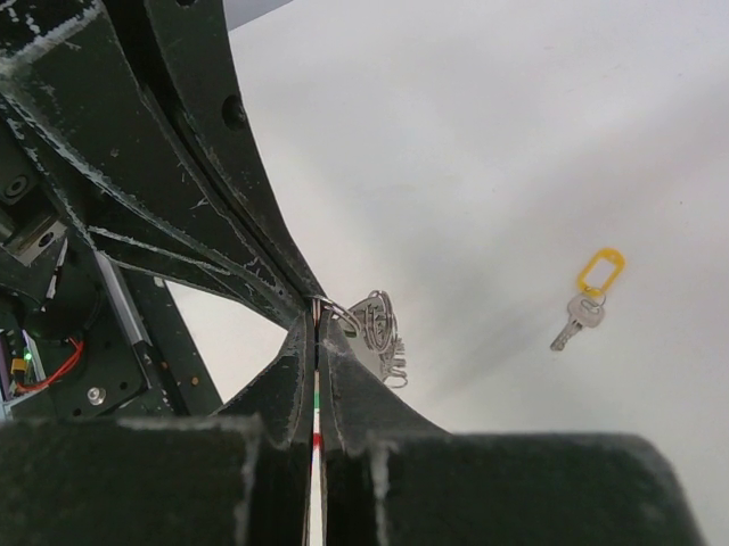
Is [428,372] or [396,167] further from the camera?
[396,167]

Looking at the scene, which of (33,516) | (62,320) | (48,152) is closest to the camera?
(33,516)

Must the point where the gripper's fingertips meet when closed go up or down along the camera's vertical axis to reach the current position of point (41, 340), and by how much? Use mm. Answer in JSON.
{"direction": "down", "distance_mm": 38}

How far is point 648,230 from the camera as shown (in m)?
0.43

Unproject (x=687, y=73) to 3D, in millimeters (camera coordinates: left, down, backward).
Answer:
(-312, -194, -502)

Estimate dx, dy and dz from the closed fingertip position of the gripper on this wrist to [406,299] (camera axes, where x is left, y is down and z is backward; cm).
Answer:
(-4.8, 0.5, -25.7)

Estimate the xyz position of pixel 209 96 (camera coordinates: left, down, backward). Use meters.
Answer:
(0.036, -0.041, -0.110)

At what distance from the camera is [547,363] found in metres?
0.38

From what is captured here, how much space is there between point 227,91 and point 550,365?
0.34 metres

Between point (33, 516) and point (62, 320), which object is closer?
point (33, 516)

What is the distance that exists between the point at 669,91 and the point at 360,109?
11.61 inches

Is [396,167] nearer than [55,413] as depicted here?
No

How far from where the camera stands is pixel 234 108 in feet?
0.39

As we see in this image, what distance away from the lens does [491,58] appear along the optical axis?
0.52 meters

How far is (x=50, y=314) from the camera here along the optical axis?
0.35 m

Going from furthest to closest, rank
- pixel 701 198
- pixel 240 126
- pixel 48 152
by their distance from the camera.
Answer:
pixel 701 198
pixel 240 126
pixel 48 152

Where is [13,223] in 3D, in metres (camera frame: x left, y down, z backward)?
(0.103, -0.015, -0.134)

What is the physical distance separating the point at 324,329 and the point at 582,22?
1.811ft

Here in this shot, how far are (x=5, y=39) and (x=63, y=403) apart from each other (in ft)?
1.23

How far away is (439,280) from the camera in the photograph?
413 millimetres

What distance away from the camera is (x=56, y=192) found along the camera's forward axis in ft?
0.38

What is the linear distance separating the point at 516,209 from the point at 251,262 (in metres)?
0.35

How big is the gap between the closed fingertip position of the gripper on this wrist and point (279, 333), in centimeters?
25.7

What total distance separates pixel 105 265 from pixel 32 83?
390 millimetres

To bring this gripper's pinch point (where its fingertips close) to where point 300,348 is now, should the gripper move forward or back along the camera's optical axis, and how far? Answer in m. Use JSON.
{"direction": "back", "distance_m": 0.034}

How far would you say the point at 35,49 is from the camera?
73 mm

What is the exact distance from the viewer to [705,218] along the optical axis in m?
0.43
